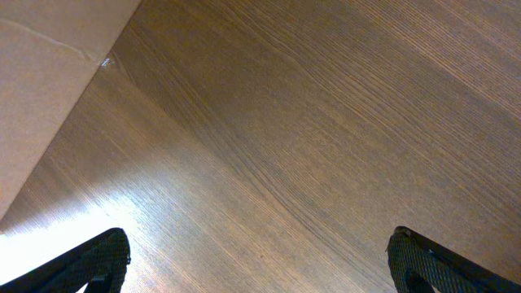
Question: What tool-frame translation puts the tip on the cardboard near 59,32? (Unit: cm) Roughly is fine. Return JSON. Positive means right and down and forward.
Answer: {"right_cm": -28, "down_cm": -6, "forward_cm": 32}

